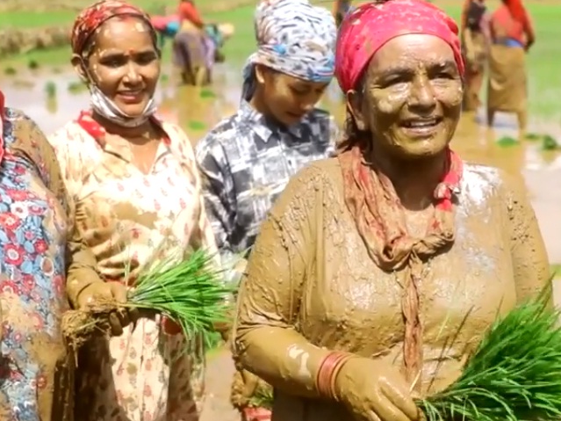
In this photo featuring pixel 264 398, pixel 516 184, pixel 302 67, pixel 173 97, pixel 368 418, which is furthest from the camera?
pixel 173 97

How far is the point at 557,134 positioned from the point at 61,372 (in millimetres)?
13650

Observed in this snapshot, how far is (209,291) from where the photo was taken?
377cm

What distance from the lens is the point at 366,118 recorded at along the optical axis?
2.93m

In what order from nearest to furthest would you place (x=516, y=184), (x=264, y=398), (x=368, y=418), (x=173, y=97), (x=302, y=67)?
(x=368, y=418) → (x=516, y=184) → (x=264, y=398) → (x=302, y=67) → (x=173, y=97)

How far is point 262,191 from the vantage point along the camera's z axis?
14.5ft

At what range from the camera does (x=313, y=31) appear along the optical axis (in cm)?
455

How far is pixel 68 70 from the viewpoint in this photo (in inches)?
1161

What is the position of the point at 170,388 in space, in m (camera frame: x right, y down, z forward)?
(-0.40, 0.64, 4.38)

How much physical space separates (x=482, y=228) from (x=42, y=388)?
1435 mm

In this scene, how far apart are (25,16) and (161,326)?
43045 millimetres

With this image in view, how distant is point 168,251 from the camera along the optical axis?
4.13 metres

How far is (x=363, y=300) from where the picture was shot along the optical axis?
281cm

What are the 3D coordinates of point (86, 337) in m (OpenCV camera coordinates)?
(-0.57, 0.38, 3.60)

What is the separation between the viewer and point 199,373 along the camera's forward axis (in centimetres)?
447

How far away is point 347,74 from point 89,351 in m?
1.67

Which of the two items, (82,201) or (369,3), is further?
(82,201)

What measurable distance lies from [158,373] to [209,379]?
2.72 metres

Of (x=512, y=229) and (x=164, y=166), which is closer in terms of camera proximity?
(x=512, y=229)

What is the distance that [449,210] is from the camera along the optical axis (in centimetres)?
288

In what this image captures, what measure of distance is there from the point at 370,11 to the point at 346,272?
64cm

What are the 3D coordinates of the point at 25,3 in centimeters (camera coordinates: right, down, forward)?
(-1057, -863, 5138)
